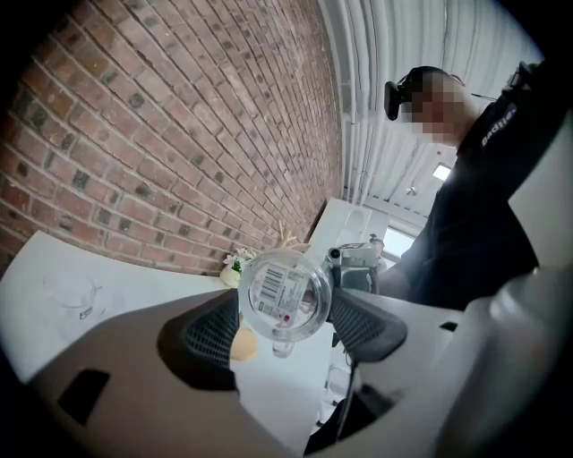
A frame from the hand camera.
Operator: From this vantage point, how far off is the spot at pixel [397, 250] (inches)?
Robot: about 102.8 inches
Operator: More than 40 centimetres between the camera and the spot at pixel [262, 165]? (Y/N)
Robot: Y
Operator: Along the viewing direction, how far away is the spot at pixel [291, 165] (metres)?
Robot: about 0.837 metres
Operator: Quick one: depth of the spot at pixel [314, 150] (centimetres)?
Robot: about 102.4 centimetres
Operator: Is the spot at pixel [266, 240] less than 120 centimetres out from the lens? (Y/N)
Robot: Y
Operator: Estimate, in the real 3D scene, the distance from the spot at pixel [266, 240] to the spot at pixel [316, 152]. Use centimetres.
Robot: about 83.8 centimetres
